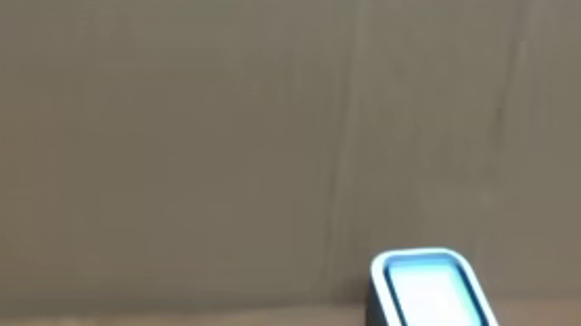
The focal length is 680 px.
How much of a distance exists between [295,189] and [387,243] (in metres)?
0.11

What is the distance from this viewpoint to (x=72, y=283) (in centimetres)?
61.2

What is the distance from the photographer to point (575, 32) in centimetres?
59.8

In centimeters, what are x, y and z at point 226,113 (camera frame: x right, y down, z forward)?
(-5.5, -4.1, 57.6)

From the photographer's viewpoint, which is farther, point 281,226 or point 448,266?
point 281,226

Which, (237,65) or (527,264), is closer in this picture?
(237,65)

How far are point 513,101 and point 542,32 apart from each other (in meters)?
0.06

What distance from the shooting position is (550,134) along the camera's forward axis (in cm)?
63.3

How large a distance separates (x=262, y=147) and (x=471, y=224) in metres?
0.22

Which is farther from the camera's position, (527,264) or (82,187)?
(527,264)

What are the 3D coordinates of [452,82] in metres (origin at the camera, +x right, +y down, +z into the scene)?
(0.136, -0.067, 0.597)

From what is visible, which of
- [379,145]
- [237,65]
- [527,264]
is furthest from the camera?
[527,264]

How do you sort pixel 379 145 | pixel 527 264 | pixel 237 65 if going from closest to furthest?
pixel 237 65
pixel 379 145
pixel 527 264

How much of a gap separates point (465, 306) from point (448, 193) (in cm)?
12.4

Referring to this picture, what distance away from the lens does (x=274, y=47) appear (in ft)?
1.84

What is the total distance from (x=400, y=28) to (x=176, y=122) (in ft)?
0.65

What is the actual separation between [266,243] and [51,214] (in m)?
0.20

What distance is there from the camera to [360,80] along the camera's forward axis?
58.4 centimetres

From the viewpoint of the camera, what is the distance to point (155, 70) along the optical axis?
552 millimetres

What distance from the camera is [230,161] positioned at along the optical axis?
592mm

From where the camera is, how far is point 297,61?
1.865 ft

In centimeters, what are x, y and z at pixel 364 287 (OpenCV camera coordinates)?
(7.1, 12.2, 66.4)

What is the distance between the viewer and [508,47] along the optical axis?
59.4cm
